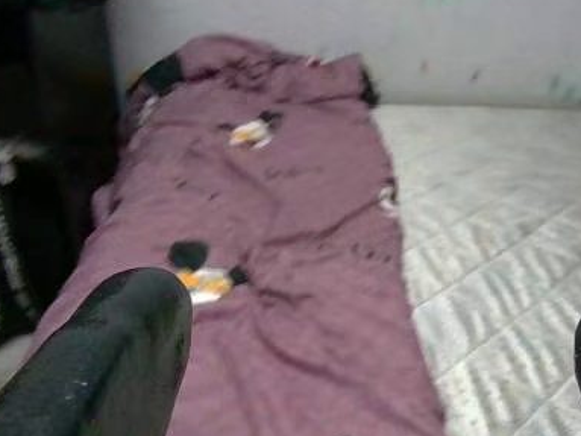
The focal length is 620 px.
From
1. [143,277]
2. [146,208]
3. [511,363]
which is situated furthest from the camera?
[146,208]

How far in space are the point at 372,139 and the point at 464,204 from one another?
9.25 inches

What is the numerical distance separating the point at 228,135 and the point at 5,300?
1.762 ft

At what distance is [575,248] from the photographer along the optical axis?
33.28 inches

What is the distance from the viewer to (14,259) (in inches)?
47.15

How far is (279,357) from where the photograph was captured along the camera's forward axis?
619 mm

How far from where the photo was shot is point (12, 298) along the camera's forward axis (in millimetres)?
1219

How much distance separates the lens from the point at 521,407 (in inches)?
22.80

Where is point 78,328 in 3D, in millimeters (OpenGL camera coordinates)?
(-26, -14, -78)

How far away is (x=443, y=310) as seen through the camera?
2.361ft

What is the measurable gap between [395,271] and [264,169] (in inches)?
12.83

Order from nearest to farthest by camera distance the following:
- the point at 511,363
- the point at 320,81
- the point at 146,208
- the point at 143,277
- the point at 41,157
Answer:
1. the point at 143,277
2. the point at 511,363
3. the point at 146,208
4. the point at 41,157
5. the point at 320,81

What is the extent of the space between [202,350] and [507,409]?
0.315m

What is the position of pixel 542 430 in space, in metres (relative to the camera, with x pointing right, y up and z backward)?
(0.238, -0.201, -0.551)

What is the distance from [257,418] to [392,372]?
137mm

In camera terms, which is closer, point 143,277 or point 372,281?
point 143,277

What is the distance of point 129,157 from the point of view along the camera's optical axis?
1.135 m

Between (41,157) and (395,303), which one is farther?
(41,157)

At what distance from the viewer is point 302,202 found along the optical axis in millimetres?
903

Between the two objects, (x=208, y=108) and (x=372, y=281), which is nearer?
(x=372, y=281)

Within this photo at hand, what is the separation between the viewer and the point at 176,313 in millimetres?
98

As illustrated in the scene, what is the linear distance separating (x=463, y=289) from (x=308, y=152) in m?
0.402

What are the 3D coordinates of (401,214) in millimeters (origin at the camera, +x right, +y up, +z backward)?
(169, 4, -935)
